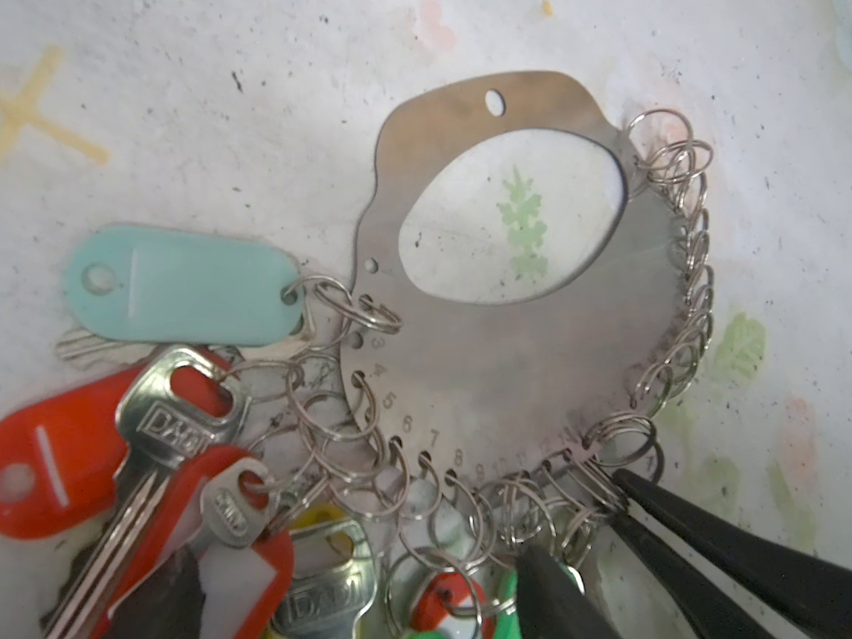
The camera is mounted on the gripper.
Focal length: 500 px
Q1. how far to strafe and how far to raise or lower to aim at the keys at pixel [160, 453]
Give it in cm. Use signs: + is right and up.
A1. [-3.8, +1.8]

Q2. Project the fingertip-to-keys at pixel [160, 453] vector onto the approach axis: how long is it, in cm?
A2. 1.4

